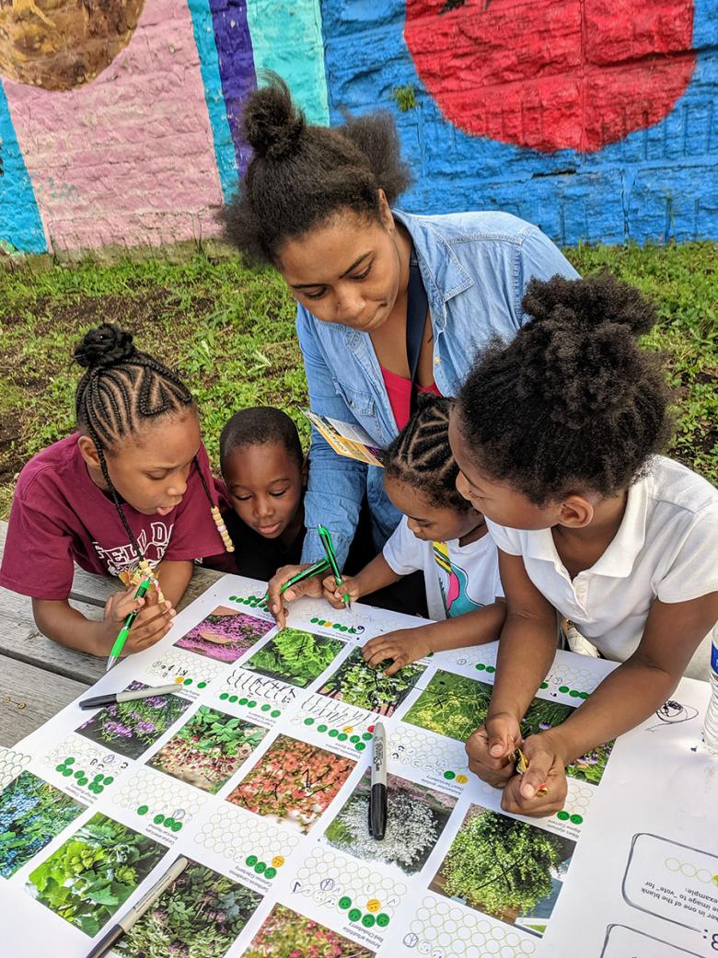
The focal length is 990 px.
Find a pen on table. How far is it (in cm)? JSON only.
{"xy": [377, 785], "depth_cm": 96.1}
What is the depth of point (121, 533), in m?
1.39
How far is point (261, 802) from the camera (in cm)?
98.0
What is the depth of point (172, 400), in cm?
131.8
